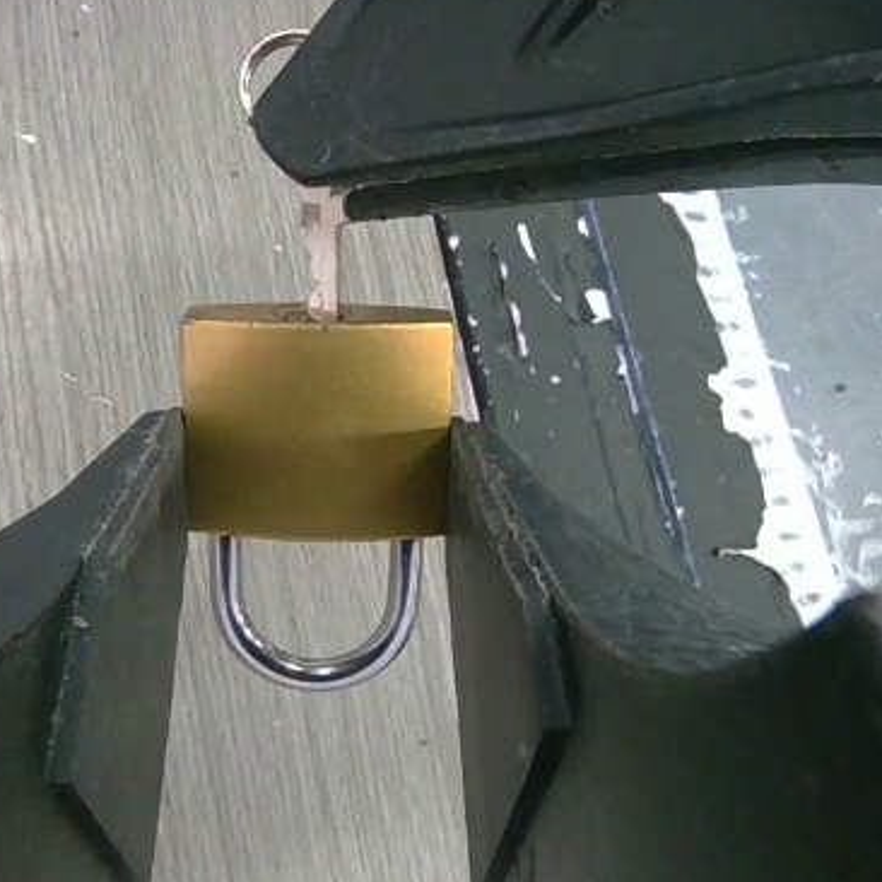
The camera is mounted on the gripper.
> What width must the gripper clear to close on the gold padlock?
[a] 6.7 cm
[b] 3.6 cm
[b]
